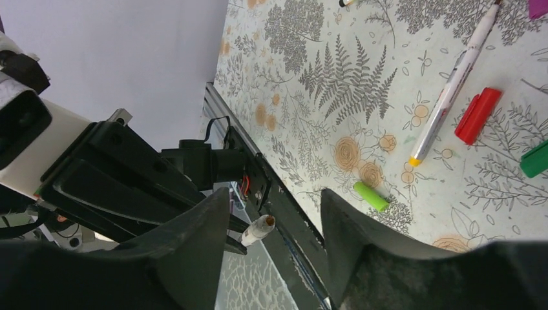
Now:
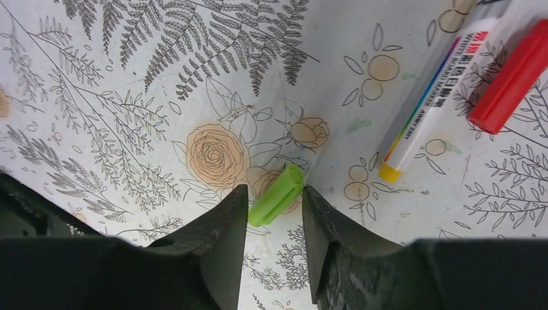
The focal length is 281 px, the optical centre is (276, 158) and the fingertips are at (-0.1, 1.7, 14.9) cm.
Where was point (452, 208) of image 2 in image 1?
[458, 192]
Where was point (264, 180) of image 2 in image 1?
[365, 167]
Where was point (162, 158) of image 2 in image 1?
[324, 153]
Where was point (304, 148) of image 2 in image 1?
[384, 151]
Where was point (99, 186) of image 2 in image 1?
[296, 166]
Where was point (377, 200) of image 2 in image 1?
[417, 184]
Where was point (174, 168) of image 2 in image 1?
[328, 158]
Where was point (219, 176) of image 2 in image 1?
[346, 164]
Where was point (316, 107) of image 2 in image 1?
[391, 130]
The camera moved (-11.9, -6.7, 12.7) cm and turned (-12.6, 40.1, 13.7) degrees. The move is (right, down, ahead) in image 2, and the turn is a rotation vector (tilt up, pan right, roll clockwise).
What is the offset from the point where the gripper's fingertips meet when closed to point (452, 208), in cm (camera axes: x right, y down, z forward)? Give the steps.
In image 1: (458, 192)
Lens distortion: small
With the camera's turn undone = (458, 192) rotated by (12.6, -40.1, -13.7) degrees = (237, 112)
Parallax in x = 237 - 452 = -215 px
Pixels from centre = 237 - 276 = -39 px
Depth = (focal length × move right - pixels from centre × move ahead) / parallax = (281 × (-11.9) - (-39) × 12.7) / (-215) = (-3343.9 - (-495.3)) / (-215) = -2848.6 / (-215) = 13.2 cm
Right of the camera = (x - centre x) × depth / focal length = (452 - 276) × 13.2 / 281 = 8.3 cm
Down from the camera = (y - centre y) × depth / focal length = (208 - 158) × 13.2 / 281 = 2.3 cm
Offset = (right, down, depth) - fingertips = (8.3, 2.3, 13.2) - (-0.1, 1.7, 14.9) = (8.4, 0.6, -1.7) cm
Between the fingers? no
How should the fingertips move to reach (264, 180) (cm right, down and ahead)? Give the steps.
In image 1: (365, 167)
Lens distortion: small
With the camera's turn undone = (365, 167) rotated by (12.6, -40.1, -13.7) degrees = (152, 104)
Parallax in x = 152 - 264 = -112 px
Pixels from centre = 152 - 276 = -124 px
Depth = (focal length × move right - pixels from centre × move ahead) / parallax = (281 × (-11.9) - (-124) × 12.7) / (-112) = (-3343.9 - (-1574.8)) / (-112) = -1769.1 / (-112) = 15.8 cm
Right of the camera = (x - centre x) × depth / focal length = (264 - 276) × 15.8 / 281 = -0.7 cm
Down from the camera = (y - centre y) × depth / focal length = (180 - 158) × 15.8 / 281 = 1.2 cm
Offset = (right, down, depth) - fingertips = (-0.7, 1.2, 15.8) - (-0.1, 1.7, 14.9) = (-0.6, -0.5, 0.9) cm
Between the fingers? maybe
